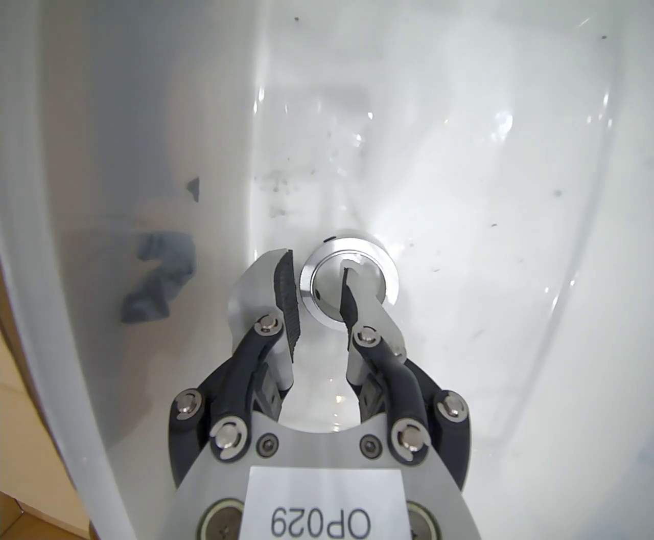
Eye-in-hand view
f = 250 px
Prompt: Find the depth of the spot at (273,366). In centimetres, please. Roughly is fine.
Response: approximately 9 cm

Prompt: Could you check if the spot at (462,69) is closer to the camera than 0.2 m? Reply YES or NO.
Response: YES

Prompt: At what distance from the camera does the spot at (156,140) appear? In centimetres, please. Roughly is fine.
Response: approximately 7 cm

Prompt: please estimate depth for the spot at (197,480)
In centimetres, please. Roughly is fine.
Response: approximately 5 cm

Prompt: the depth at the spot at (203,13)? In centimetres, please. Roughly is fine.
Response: approximately 8 cm

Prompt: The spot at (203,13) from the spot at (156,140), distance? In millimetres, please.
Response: approximately 51 mm

